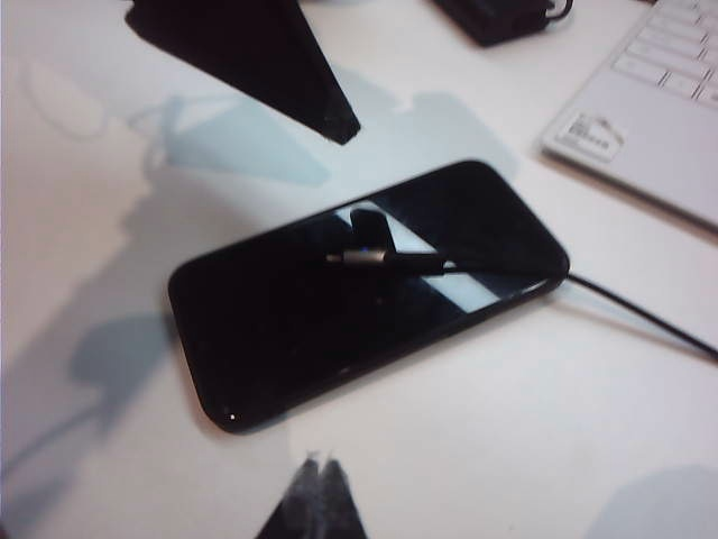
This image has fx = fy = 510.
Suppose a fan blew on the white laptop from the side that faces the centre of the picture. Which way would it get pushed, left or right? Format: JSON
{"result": "right"}
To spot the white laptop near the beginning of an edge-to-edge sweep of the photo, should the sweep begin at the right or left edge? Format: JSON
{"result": "right"}
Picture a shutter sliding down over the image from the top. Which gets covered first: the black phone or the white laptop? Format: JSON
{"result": "the white laptop"}
